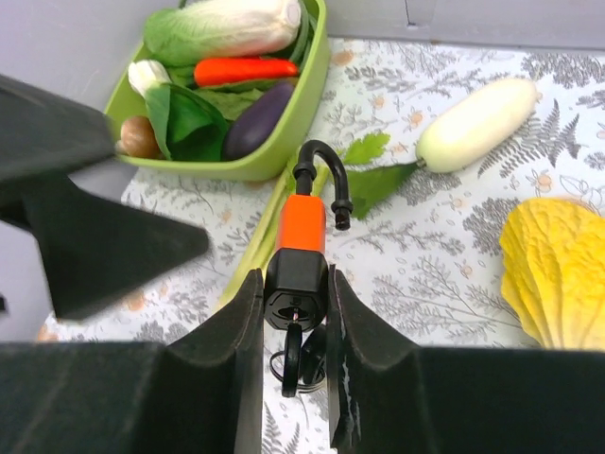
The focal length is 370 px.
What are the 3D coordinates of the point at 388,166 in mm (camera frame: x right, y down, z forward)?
(88, -66, 380)

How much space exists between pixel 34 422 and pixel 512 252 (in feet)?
1.038

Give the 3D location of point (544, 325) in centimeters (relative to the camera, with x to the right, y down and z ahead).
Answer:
(16.8, 6.6, 25.6)

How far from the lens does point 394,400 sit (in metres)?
0.049

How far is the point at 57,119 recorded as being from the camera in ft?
0.268

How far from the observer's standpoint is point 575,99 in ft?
1.214

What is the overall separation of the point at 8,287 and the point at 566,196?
0.751 meters

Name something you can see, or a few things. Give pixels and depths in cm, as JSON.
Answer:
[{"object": "black-headed key", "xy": [293, 357], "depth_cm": 12.6}, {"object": "white radish", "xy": [477, 123], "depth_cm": 35.5}, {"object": "orange padlock", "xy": [303, 223], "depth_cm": 13.7}]

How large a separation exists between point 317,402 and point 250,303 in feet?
0.989

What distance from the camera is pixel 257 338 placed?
0.100m

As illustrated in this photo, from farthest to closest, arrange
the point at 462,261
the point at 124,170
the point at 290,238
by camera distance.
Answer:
the point at 124,170 → the point at 462,261 → the point at 290,238

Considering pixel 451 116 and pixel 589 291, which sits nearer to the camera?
pixel 589 291

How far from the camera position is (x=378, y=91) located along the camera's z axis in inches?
18.78

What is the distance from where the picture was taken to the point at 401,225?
1.306 ft

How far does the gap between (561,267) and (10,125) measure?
0.942 feet

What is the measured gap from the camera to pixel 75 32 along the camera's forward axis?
1.775 ft

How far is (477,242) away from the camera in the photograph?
35.9 cm

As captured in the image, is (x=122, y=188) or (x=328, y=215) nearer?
(x=328, y=215)
